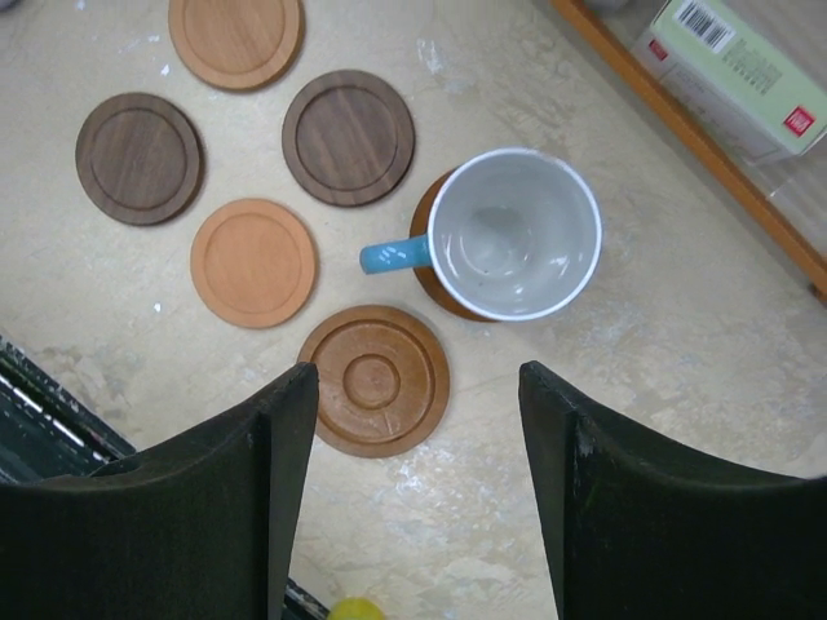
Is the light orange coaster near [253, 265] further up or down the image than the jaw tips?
Up
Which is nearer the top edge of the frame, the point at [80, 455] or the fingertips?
The fingertips
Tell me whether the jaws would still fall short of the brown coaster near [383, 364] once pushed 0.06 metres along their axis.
Yes
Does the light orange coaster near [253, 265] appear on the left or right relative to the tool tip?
Left
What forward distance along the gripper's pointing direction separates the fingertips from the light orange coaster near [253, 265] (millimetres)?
169 millimetres
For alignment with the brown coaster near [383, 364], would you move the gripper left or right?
Left
